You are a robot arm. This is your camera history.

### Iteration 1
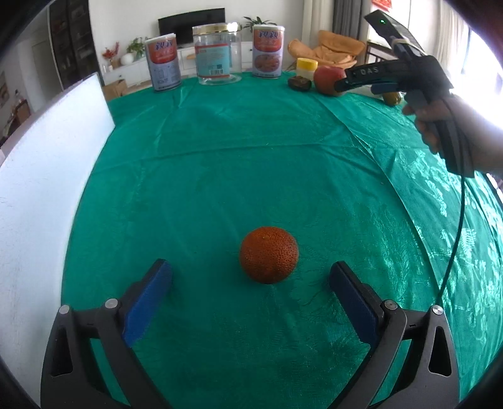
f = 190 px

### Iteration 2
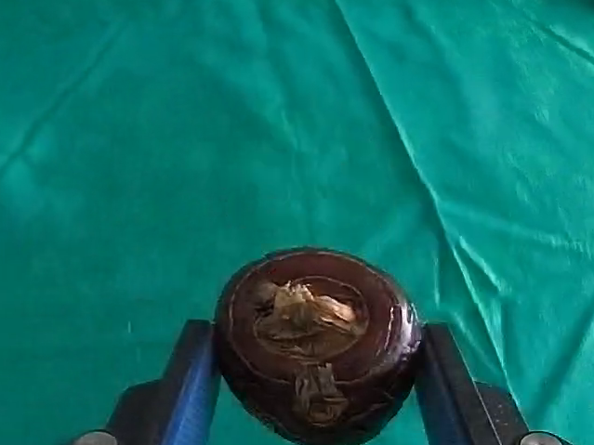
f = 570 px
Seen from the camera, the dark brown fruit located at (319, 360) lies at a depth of 10.3cm.
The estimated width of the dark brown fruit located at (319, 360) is 4.2cm.
